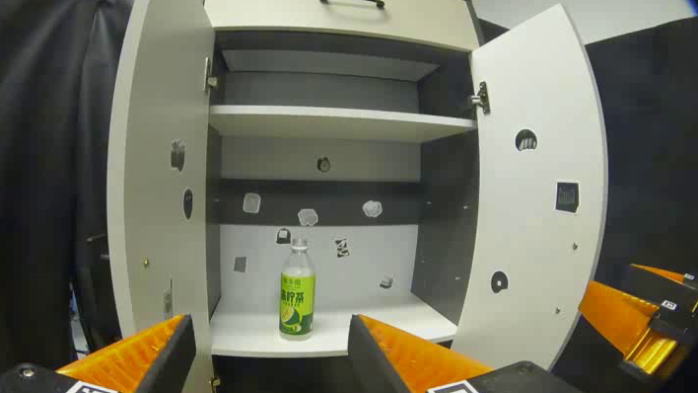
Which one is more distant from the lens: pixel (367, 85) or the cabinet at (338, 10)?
My answer is pixel (367, 85).
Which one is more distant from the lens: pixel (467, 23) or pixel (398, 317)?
My answer is pixel (398, 317).
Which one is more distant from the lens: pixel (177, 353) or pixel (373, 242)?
My answer is pixel (373, 242).
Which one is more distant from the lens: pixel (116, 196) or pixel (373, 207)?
My answer is pixel (373, 207).
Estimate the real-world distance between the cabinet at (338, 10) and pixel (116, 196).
Somewhere around 48 cm.
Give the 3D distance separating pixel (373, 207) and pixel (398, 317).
Somewhere around 30 cm.
